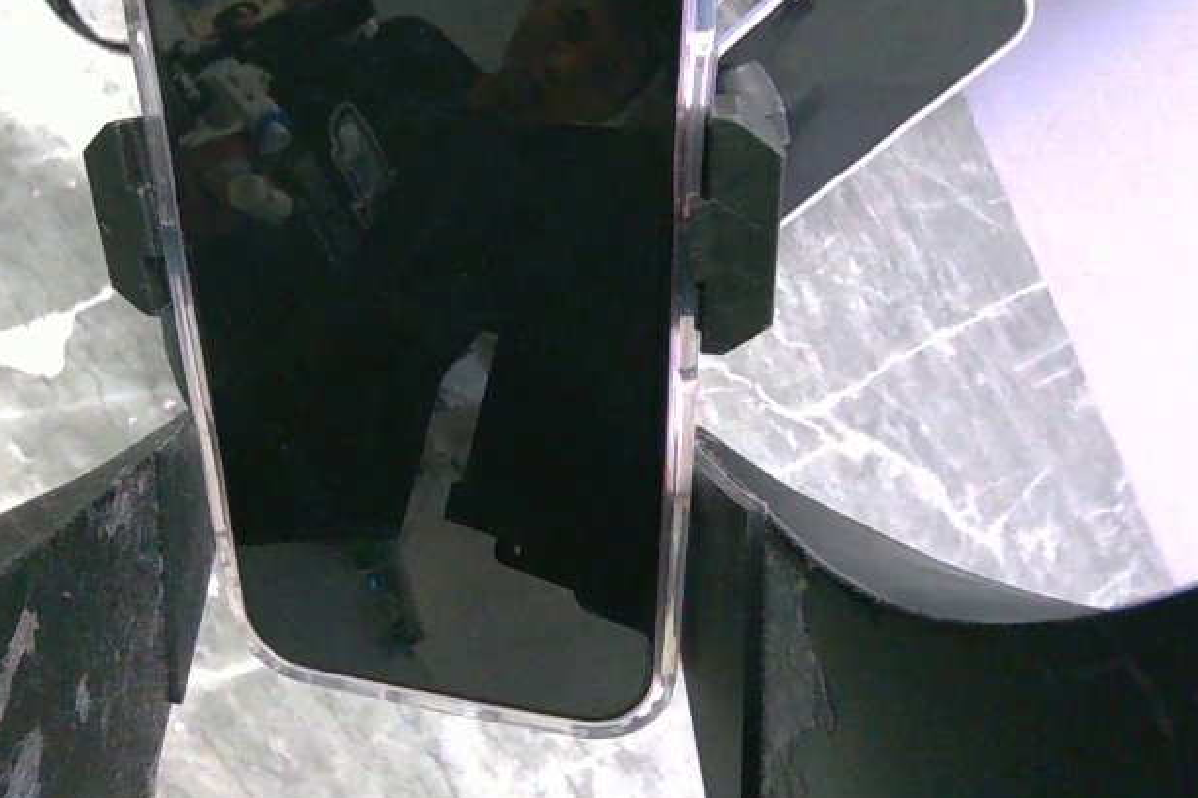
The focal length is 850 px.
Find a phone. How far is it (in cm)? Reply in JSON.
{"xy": [422, 34], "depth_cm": 10.1}
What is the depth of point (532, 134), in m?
0.102
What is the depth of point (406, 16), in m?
0.100
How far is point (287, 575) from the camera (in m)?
0.133
